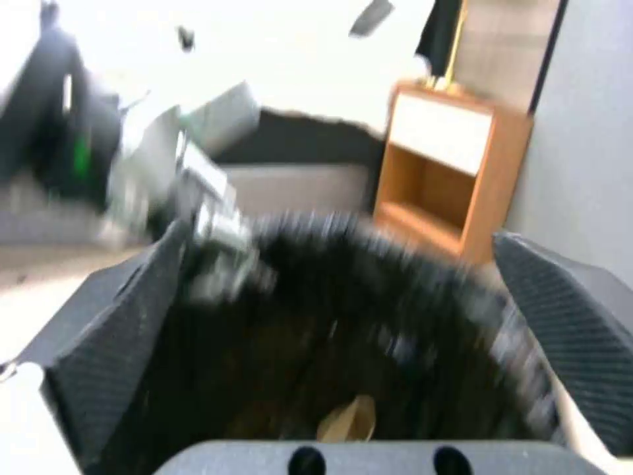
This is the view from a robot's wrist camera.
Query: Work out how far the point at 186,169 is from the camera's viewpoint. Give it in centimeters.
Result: 18.4cm
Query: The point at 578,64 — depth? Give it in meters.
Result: 1.007m
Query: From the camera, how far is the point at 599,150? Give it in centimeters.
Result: 99.2cm
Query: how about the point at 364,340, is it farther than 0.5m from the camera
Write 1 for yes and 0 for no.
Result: 0
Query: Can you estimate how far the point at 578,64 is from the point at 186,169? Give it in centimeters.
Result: 128.3cm
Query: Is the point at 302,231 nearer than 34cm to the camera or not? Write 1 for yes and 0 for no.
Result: 1
